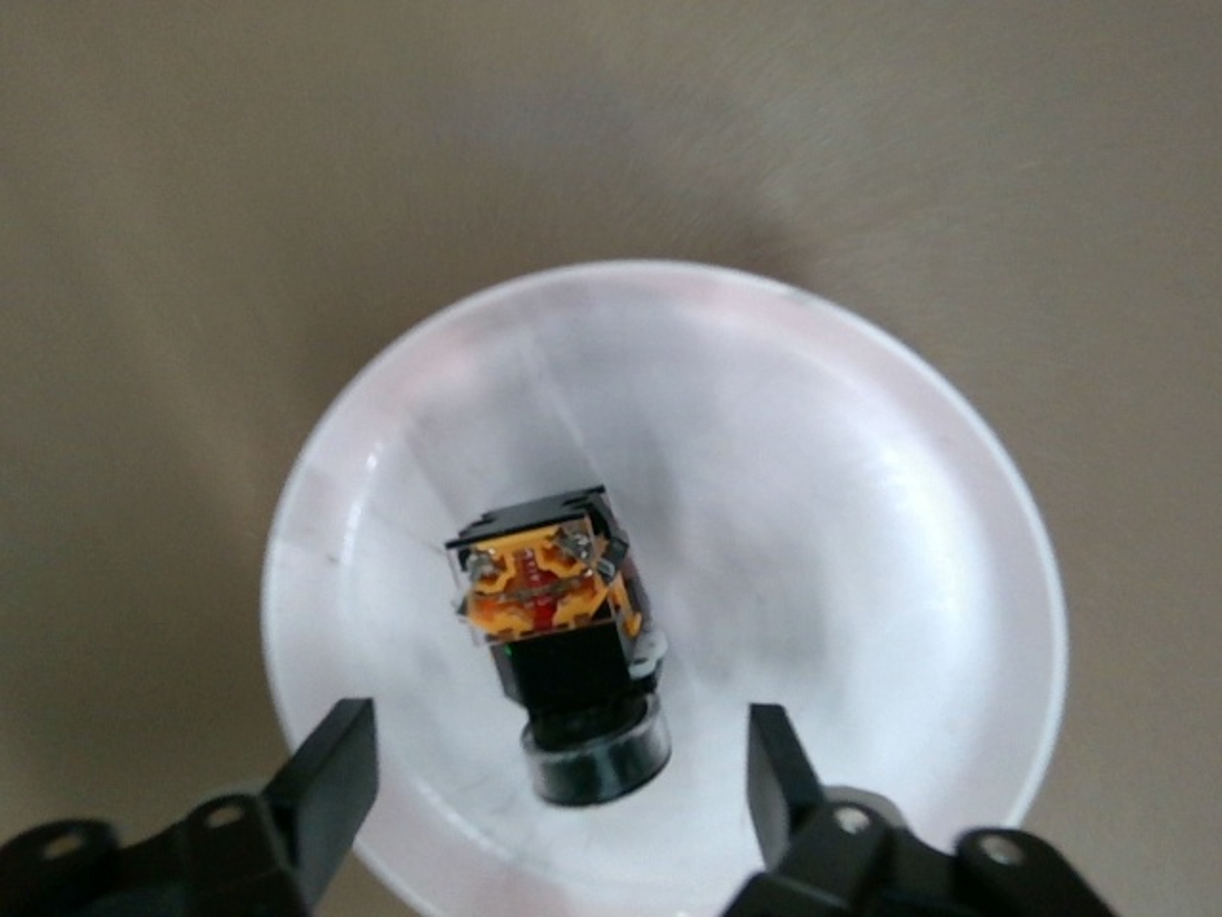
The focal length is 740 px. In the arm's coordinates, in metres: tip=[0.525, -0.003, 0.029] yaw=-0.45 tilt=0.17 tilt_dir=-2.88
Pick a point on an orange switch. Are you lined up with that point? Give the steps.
Orange switch: pixel (556, 612)
Going straight down, the gripper lands at: (567, 730)
Offset right in the image: about 0.000 m
Offset up in the image: about 0.031 m
Image right, in the arm's axes = (cos(yaw), sin(yaw)) = (cos(-0.45), sin(-0.45)) = (0.900, -0.435)
Image up, in the arm's axes = (-sin(yaw), cos(yaw)) = (0.435, 0.900)
Move = offset right * image right + offset up * image up = 0.000 * (0.900, -0.435) + 0.031 * (0.435, 0.900) = (0.013, 0.028) m
Target = tip + move = (0.525, -0.003) + (0.013, 0.028) = (0.538, 0.025) m
Length of the move = sqrt(0.013^2 + 0.028^2) = 0.031 m
Lined up (within 0.02 m)? 0.031 >= 0.02, so no
